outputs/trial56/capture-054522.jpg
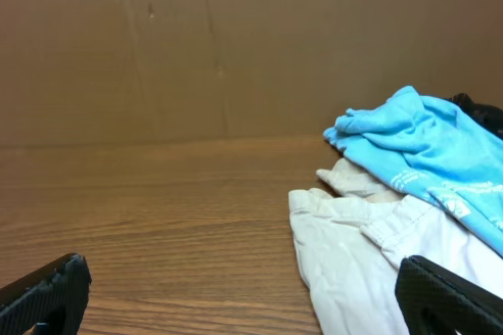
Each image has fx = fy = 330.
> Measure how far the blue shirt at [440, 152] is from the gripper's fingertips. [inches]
About 14.5 inches.
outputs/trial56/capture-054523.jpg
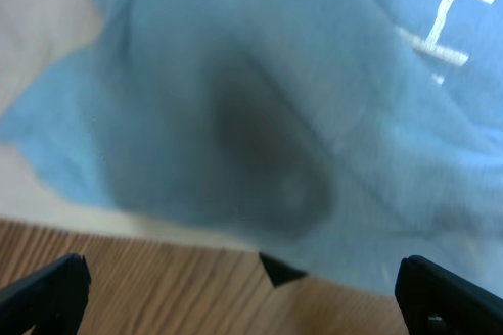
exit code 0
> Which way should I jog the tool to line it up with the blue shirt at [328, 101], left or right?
Right.
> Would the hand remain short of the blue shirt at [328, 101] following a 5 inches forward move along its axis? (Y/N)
N.
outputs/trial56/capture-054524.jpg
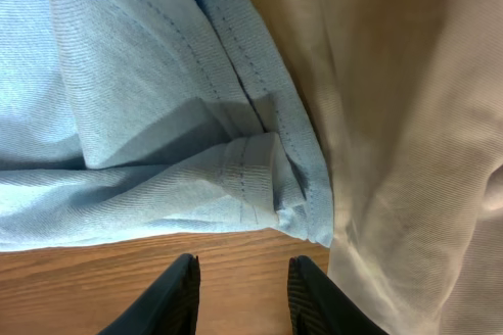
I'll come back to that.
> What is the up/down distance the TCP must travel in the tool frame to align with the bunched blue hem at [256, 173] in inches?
0.8 inches up.
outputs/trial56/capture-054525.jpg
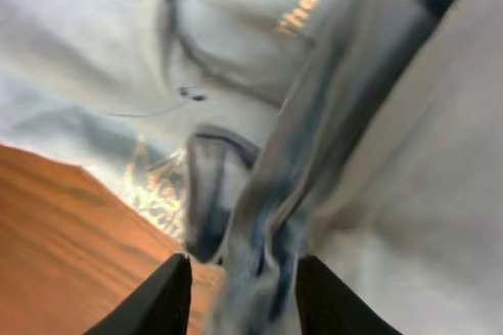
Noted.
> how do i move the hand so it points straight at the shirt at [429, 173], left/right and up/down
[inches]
2.9 inches to the right / 0.3 inches up.
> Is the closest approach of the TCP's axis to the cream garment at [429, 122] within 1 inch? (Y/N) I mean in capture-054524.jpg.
N.
